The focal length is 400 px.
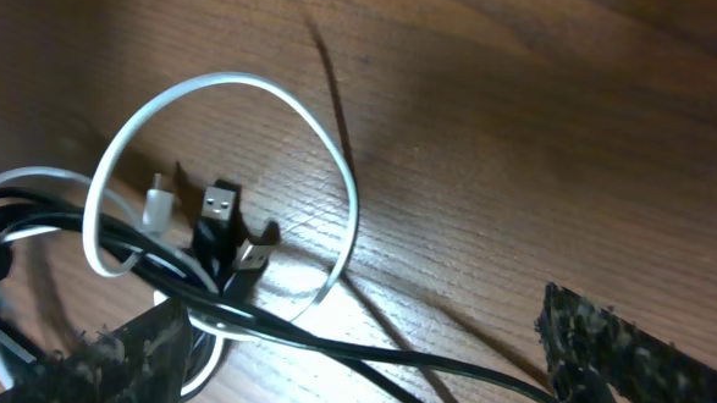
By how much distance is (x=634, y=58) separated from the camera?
123 millimetres

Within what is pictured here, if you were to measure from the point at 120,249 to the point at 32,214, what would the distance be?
0.143 ft

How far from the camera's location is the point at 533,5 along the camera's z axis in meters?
0.13

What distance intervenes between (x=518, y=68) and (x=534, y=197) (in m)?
0.04

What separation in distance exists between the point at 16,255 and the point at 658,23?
28.3cm

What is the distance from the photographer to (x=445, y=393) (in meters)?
0.16

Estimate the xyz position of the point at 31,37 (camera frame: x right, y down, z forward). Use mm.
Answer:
(-143, -72, 169)

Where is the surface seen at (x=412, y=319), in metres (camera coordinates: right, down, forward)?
(0.021, 0.045, 0.154)

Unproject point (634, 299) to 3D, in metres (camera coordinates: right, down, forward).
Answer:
(0.094, 0.034, 0.136)

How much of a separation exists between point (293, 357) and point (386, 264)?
0.193 feet

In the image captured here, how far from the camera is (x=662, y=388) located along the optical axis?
62 millimetres

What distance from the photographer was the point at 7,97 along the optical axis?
0.579 feet

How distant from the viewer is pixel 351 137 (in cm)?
14.7

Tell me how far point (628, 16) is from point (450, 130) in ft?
0.21

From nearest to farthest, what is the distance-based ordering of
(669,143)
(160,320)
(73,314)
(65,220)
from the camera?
(160,320)
(669,143)
(65,220)
(73,314)

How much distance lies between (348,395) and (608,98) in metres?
0.15

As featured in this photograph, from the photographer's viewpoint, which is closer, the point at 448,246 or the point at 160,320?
the point at 160,320

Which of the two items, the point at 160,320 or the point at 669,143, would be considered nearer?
the point at 160,320

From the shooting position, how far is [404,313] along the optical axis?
15.5cm

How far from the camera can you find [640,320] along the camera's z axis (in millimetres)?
136

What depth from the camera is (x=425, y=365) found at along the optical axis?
0.15 m

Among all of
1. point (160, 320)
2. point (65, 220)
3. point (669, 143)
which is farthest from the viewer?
point (65, 220)
